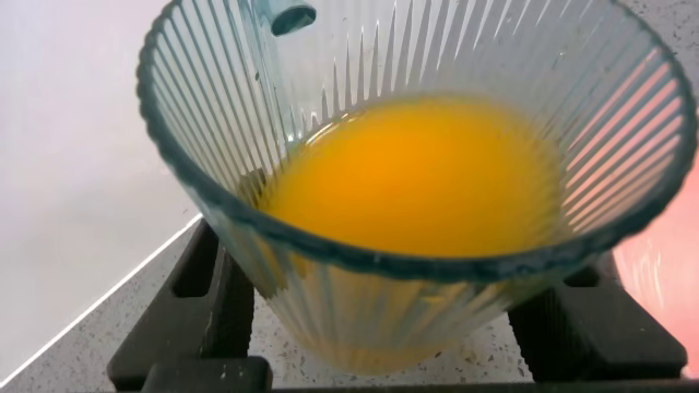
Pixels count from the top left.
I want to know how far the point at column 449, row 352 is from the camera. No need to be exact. 19 centimetres.
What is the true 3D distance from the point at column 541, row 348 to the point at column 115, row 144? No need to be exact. 31 centimetres.
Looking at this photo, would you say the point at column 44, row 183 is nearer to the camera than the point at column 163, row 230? Yep.
